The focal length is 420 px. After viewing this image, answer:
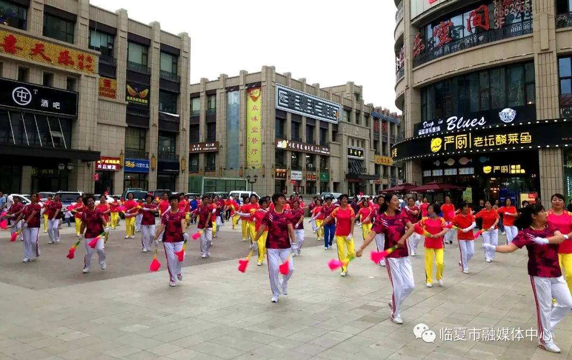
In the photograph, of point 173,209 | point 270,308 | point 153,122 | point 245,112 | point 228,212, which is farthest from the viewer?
point 245,112

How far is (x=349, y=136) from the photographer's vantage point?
203 ft

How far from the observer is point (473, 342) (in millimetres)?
5312

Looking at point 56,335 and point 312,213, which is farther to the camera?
point 312,213

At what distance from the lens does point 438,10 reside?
25141 millimetres

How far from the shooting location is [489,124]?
2277 cm

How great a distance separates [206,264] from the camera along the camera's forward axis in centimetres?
1149

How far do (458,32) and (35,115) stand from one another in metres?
29.9

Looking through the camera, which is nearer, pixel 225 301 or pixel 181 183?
pixel 225 301

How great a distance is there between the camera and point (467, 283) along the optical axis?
909 centimetres

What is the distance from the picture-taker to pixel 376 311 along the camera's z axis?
682 centimetres

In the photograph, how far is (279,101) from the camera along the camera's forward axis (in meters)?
50.6

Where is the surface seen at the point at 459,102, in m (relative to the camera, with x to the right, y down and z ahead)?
(10.28, -4.58, 24.56)

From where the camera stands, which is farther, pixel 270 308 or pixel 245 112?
pixel 245 112

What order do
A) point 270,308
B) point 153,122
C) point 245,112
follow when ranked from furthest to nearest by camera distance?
point 245,112
point 153,122
point 270,308

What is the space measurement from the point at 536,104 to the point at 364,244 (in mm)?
19433

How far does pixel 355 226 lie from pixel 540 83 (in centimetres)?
1362

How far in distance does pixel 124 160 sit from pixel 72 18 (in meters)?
12.1

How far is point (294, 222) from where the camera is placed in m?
8.41

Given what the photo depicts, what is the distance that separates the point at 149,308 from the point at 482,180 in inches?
907

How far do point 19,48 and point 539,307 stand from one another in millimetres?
34839

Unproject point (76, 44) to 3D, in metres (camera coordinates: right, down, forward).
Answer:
(-16.75, -10.82, 33.25)

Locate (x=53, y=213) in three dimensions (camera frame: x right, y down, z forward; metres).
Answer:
(-8.82, 1.25, 15.76)
